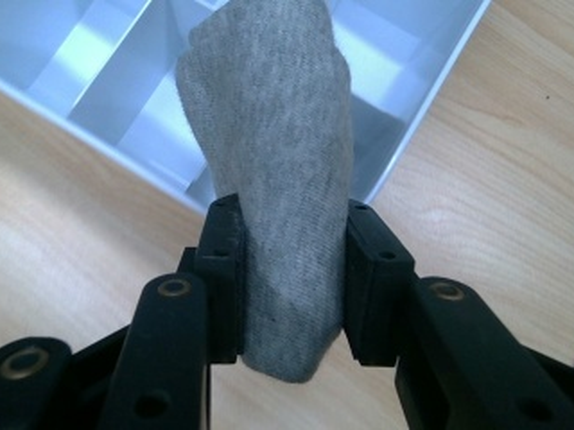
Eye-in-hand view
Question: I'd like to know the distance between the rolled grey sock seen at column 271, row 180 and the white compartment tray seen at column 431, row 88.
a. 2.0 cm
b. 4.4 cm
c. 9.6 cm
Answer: c

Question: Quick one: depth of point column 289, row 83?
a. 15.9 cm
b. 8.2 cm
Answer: b

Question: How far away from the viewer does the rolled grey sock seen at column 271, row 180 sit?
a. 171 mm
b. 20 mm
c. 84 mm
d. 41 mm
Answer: c

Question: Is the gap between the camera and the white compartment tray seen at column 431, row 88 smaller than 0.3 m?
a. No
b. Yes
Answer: b

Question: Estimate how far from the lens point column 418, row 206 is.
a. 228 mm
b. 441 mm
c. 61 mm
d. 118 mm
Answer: a

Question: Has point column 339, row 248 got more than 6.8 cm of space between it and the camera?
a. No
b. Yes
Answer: b

